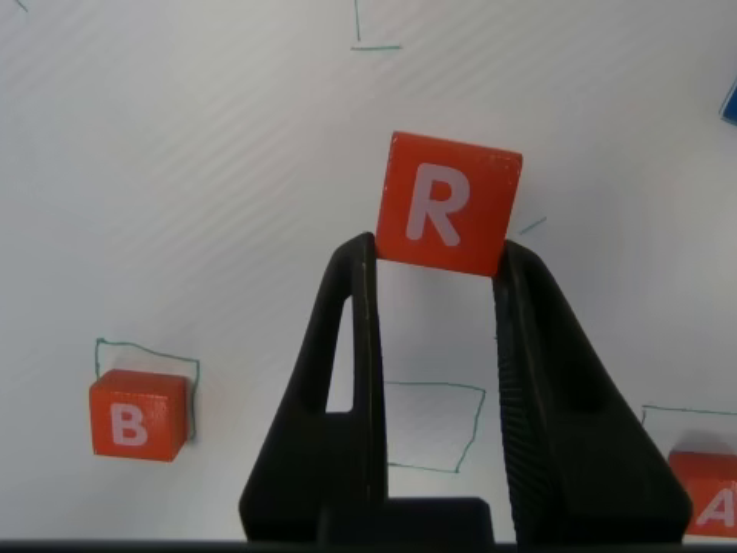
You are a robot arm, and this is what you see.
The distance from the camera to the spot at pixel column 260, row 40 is 158 mm.
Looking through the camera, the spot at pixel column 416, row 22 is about 155 mm away.
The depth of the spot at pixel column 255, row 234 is 177 mm.
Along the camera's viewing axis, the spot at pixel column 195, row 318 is 188 mm out.
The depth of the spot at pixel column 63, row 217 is 178 mm.
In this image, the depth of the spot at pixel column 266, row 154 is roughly 169 mm.
